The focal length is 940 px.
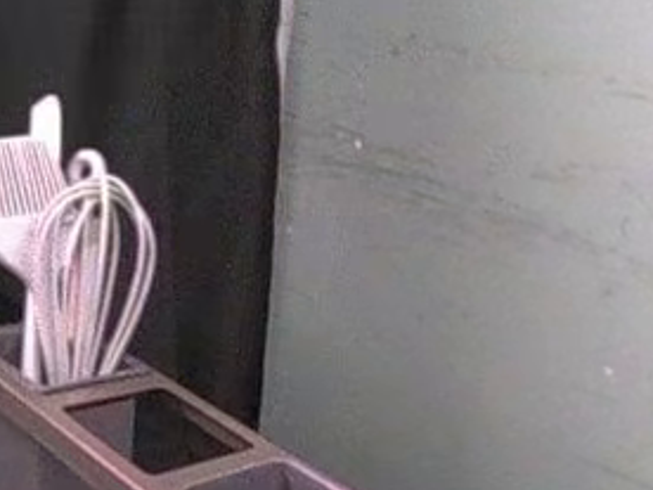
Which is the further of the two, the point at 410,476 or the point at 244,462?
the point at 410,476

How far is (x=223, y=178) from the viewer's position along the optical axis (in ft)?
3.385

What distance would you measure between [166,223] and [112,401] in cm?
68.9

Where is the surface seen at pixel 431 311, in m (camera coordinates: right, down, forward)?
(0.107, 0.068, 0.937)

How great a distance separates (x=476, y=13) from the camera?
86.8 centimetres

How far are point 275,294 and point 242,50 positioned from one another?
10.90 inches

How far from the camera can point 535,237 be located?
848 millimetres

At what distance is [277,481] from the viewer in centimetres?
32.1

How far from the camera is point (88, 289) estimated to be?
1.271ft

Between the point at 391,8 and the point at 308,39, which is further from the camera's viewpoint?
the point at 308,39

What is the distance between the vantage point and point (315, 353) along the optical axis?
1056 millimetres

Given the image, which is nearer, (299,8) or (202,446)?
(202,446)

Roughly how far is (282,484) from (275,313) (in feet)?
2.545

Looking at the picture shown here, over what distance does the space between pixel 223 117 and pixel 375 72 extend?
6.82 inches

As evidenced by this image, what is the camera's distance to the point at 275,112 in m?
1.035

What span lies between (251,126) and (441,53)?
0.231 meters

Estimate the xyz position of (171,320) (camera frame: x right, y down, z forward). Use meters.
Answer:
(-0.177, 0.088, 1.076)

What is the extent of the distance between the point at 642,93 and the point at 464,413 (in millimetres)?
353

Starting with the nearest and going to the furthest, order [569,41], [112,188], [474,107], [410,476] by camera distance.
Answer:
[112,188] < [569,41] < [474,107] < [410,476]

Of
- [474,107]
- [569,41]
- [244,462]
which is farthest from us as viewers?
[474,107]

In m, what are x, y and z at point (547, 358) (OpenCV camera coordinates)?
(0.205, 0.106, 0.852)

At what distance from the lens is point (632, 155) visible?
30.64 inches

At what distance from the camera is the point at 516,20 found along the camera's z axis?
2.756ft
